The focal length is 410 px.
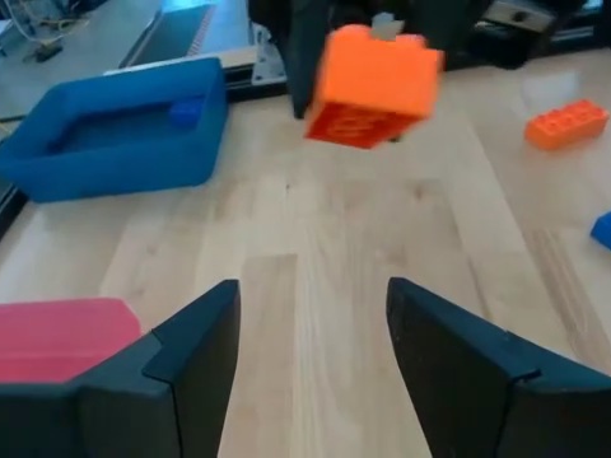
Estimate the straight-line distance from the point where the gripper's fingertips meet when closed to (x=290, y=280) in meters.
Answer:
0.248

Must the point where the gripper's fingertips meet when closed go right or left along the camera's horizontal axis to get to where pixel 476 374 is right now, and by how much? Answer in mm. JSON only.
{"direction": "right", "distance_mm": 25}

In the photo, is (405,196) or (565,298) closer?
(565,298)

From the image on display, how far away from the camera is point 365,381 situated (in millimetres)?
287

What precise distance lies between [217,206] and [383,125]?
326mm

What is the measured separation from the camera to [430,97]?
12.0 centimetres

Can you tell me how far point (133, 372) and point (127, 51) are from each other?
11.533 feet

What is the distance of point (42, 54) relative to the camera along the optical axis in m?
3.325

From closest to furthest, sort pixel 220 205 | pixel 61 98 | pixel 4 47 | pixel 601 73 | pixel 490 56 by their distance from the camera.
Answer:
1. pixel 490 56
2. pixel 220 205
3. pixel 601 73
4. pixel 61 98
5. pixel 4 47

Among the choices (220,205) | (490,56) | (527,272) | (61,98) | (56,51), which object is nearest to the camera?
(490,56)

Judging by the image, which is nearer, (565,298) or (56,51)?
(565,298)

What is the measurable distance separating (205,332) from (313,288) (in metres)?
0.274

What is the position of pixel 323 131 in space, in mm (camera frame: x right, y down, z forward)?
(6, -34, 144)

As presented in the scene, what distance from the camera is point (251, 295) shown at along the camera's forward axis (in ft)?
1.149

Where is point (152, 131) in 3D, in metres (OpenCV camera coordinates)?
(-0.211, -0.134, 0.552)

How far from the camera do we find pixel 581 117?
409mm

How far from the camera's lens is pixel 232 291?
97 millimetres

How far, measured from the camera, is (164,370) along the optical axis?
6.1 centimetres

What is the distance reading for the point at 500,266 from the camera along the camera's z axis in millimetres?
335

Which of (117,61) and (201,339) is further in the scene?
(117,61)

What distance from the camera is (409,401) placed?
0.898 feet

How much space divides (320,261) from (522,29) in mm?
223

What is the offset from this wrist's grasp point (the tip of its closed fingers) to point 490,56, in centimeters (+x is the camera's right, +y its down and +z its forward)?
(9.1, -10.8, 10.6)

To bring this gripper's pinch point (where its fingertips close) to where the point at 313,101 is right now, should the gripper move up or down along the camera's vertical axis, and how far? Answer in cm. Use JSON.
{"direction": "up", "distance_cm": 6.4}

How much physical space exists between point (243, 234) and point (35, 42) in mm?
4241

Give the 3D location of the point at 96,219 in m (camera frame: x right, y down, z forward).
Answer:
(-0.239, -0.011, 0.453)

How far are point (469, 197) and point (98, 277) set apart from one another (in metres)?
0.361
